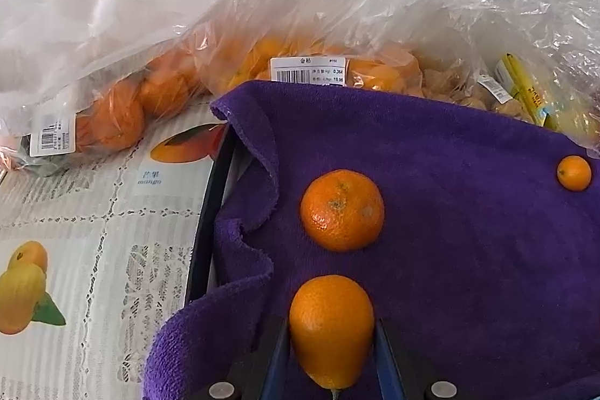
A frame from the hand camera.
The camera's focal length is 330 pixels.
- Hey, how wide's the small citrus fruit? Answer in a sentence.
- My estimate is 3.3 cm.
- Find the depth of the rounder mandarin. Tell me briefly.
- Approximately 15.6 cm.
